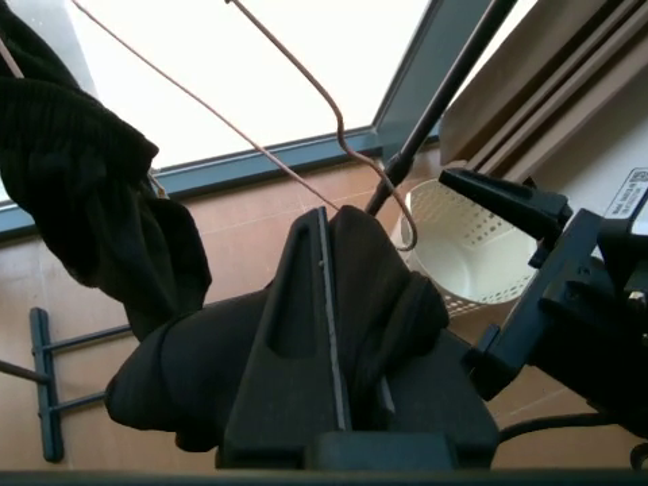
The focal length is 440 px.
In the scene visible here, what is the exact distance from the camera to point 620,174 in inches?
49.39

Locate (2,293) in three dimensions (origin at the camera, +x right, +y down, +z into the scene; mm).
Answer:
(-941, 148, 1230)

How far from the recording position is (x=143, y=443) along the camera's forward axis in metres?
1.136

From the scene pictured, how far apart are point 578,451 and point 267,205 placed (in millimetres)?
1199

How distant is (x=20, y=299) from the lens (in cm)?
123.5

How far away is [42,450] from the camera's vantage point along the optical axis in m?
1.079

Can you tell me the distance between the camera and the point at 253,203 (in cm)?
147.5

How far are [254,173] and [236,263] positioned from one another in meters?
0.327

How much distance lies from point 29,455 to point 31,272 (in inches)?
20.24

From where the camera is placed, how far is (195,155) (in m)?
1.499

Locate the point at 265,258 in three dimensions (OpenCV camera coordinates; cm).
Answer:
(-18.9, 4.9, 139.7)

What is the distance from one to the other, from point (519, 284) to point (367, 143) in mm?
729

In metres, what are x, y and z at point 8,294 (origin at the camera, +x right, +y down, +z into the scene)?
(-0.922, 0.152, 1.232)

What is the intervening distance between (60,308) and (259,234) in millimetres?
633

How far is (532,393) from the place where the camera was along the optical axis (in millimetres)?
1365

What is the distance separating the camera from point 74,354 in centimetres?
120.0

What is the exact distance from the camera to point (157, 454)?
113.1 centimetres
